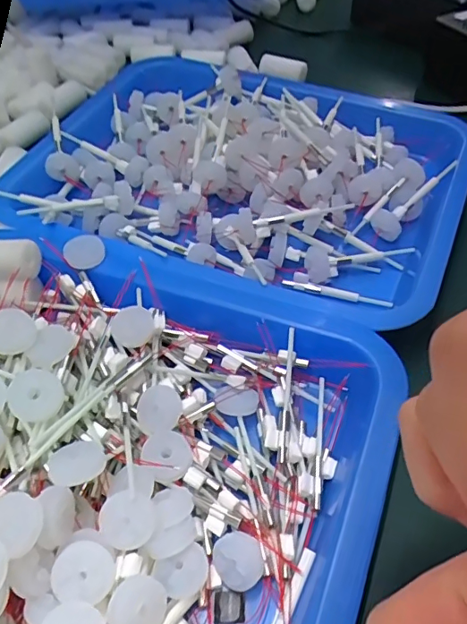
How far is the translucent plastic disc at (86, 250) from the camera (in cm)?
27.3
